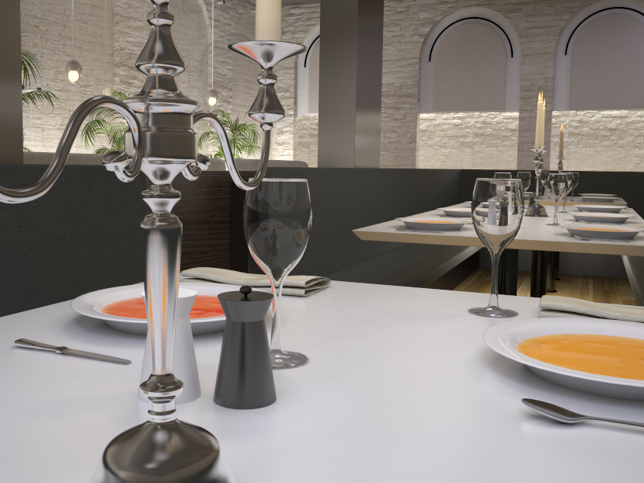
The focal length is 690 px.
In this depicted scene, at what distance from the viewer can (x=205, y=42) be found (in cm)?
994

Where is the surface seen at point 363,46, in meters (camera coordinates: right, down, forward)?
(0.33, -1.56, 5.49)

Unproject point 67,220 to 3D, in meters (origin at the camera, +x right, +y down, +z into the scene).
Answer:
(-0.68, -0.06, 1.82)

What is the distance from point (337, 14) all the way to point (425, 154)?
792cm

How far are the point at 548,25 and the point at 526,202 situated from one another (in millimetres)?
6256

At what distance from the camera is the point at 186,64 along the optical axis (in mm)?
9510

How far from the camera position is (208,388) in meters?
0.76

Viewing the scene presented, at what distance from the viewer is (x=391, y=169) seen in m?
4.80

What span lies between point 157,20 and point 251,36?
11338 mm

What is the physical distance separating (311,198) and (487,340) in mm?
2601

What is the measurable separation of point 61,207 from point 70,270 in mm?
170

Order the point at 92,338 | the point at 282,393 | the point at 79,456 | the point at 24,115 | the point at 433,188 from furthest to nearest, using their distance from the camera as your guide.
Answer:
the point at 24,115 → the point at 433,188 → the point at 92,338 → the point at 282,393 → the point at 79,456

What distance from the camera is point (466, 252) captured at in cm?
488

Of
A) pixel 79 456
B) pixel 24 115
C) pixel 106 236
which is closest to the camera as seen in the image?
pixel 79 456

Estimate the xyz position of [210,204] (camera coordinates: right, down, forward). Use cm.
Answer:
(-46, -15, 284)

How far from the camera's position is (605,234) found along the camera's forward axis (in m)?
2.51

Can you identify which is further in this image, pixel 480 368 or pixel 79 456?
pixel 480 368

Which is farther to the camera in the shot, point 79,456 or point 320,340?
point 320,340

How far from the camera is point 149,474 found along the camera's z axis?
1.45ft

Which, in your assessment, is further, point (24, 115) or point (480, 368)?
point (24, 115)

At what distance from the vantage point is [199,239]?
277cm

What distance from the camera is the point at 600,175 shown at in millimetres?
6870

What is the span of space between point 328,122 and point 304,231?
4.75 meters
